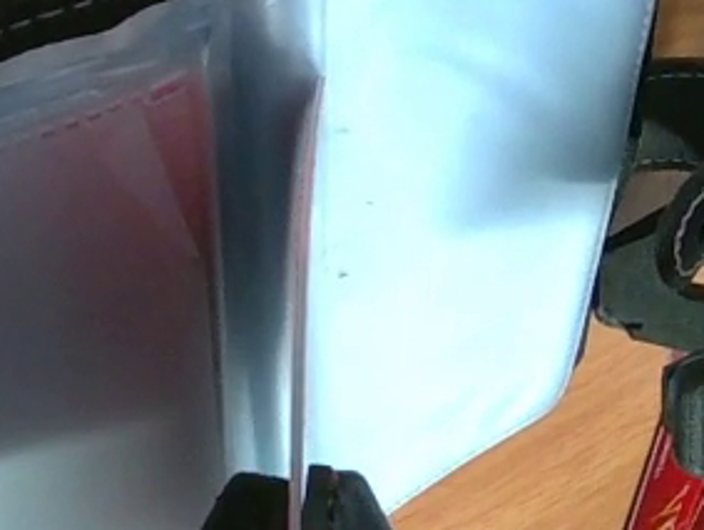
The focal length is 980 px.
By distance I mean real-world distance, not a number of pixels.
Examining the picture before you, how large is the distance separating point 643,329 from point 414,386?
0.05 m

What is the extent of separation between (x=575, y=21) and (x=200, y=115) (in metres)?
0.06

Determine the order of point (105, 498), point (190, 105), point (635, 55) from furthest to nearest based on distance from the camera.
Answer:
point (635, 55) → point (105, 498) → point (190, 105)

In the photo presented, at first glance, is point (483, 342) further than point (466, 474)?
No

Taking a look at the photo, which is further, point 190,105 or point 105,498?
point 105,498

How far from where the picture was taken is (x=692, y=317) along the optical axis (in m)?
0.17

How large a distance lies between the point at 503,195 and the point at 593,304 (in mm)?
48

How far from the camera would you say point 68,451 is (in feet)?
0.37

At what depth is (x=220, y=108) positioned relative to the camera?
0.333ft

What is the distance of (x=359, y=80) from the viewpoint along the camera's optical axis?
0.360 ft

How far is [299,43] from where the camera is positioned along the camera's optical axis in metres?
0.10

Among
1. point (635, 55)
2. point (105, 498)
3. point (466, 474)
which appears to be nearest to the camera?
point (105, 498)

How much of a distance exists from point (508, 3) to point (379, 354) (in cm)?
5.1

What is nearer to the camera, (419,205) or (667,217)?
(419,205)

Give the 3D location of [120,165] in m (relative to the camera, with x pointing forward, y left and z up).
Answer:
(0.097, 0.023, 0.010)

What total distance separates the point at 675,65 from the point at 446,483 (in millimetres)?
87

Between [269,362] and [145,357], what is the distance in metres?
0.02

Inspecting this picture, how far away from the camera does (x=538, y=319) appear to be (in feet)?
0.53

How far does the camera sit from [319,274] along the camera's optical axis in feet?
0.40

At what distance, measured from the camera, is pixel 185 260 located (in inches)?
4.29

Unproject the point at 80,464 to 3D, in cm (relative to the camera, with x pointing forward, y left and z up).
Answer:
(11.5, 3.2, -2.3)

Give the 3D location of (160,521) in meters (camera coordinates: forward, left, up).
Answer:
(0.131, 0.026, -0.034)

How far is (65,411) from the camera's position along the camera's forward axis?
109 mm
